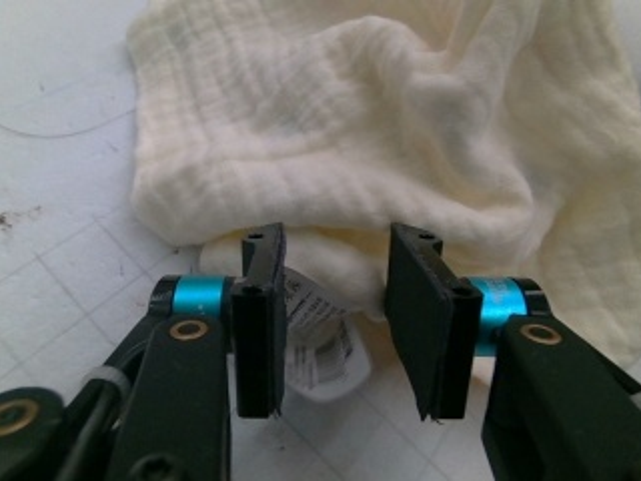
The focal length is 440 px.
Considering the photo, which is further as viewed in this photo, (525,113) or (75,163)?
(75,163)

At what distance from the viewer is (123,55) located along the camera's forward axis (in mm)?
174

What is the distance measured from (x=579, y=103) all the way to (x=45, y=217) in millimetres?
150

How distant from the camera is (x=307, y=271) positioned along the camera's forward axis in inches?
3.88

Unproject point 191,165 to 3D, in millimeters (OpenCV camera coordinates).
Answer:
(-35, -20, 116)

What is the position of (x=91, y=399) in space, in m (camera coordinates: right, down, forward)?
(-0.031, 0.022, 0.057)

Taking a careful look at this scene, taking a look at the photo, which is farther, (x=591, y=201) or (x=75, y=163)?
(x=75, y=163)

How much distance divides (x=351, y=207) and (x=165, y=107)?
0.303ft

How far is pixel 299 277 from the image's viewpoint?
0.10 meters

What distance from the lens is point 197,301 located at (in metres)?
0.08

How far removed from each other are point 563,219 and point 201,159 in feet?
0.31

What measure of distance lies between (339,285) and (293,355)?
0.02 metres

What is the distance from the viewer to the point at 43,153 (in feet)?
0.46

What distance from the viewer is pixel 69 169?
5.54 inches

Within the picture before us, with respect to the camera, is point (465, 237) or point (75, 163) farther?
point (75, 163)

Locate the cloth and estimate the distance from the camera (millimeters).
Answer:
[391,129], 115 millimeters

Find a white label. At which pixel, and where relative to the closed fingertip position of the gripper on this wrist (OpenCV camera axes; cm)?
(319, 347), offset (-0.3, 2.0, -0.3)

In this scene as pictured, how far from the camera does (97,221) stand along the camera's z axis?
134 millimetres

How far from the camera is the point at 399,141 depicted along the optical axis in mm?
114
